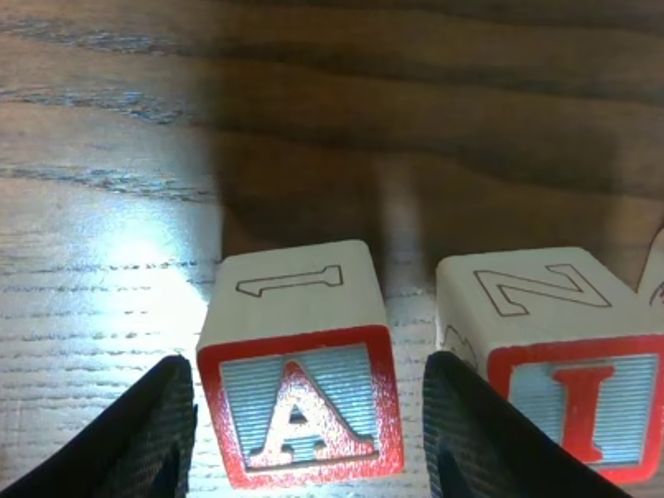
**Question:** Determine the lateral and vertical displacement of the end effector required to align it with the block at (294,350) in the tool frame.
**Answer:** 0.001 m left, 0.019 m up

